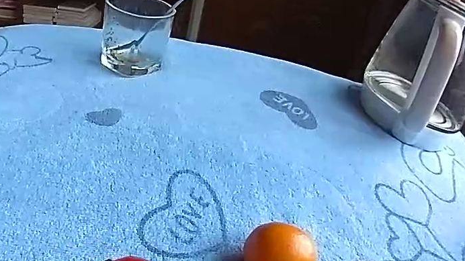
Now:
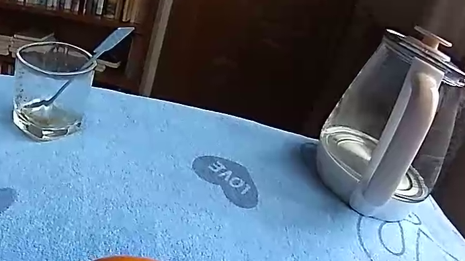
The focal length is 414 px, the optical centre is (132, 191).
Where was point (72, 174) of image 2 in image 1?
[163, 99]
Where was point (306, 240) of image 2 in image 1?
[360, 155]
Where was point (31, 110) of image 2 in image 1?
[118, 51]
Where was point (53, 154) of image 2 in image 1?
[143, 86]
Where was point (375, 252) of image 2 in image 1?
[418, 170]
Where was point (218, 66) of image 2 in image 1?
[257, 31]
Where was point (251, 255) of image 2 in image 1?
[317, 162]
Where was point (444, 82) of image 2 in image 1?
out of view
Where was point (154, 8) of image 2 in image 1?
out of view
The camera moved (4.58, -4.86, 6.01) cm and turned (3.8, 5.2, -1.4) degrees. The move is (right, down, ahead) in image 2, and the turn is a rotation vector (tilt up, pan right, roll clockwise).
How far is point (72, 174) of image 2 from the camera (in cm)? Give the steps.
Match in image 1: (163, 99)
Lens distortion: small
Corrected for the turn = (163, 99) rotated by (-3.8, -5.2, 1.4) degrees = (127, 128)
Parallax in x = 127 - 72 = 55 px
Pixels from centre = 127 - 132 = -5 px
Depth = (focal length * move right - pixels from centre * move ahead) / parallax = (414 * 4.58 - (-5) * 6.01) / 55 = (1896.12 - (-30.05)) / 55 = 1926.17 / 55 = 35.0 cm
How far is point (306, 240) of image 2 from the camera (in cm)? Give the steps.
Match in image 1: (360, 155)
Lens distortion: too large to triangulate
Estimated depth: about 33.5 cm
